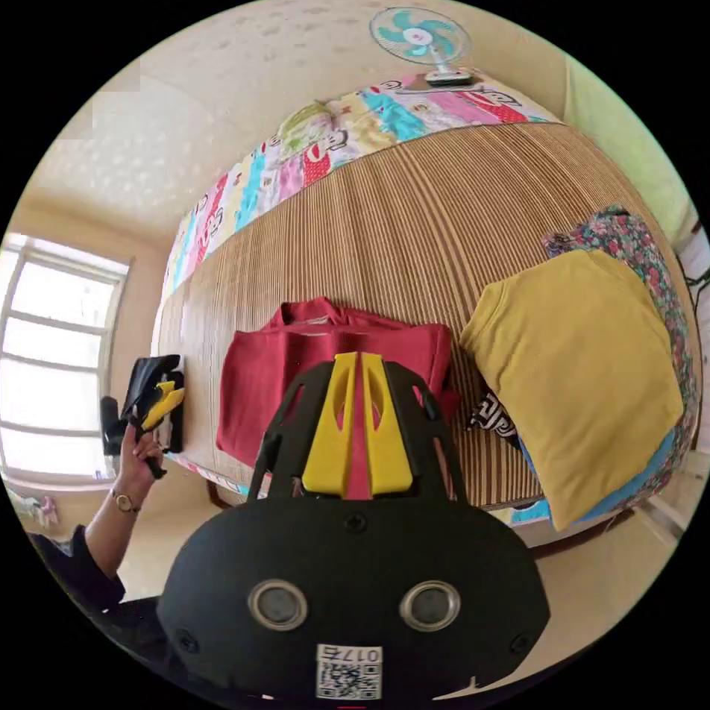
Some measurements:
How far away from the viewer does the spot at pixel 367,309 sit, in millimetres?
It's 294 mm away.
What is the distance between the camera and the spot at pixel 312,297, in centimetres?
Estimated at 34.1 cm.
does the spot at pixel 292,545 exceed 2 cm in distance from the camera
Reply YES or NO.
YES
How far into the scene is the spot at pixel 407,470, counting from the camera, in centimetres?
The depth is 6.2 cm.
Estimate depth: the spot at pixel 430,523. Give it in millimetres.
I'd say 42 mm.
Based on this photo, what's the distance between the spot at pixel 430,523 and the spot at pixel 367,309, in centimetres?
Best guess: 27.5 cm.
